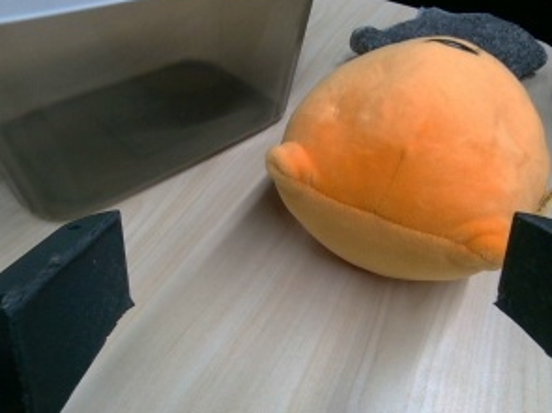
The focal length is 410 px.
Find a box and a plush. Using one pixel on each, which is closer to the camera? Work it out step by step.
Box: at (113, 73), depth ≈ 18.1 cm
Plush: at (406, 163), depth ≈ 16.0 cm
Compare the depths: 16.0 < 18.1
Answer: plush
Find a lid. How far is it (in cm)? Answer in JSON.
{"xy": [0, 4], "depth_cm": 13.2}
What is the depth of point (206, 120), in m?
0.244
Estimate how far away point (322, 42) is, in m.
0.423
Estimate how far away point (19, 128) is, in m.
0.170
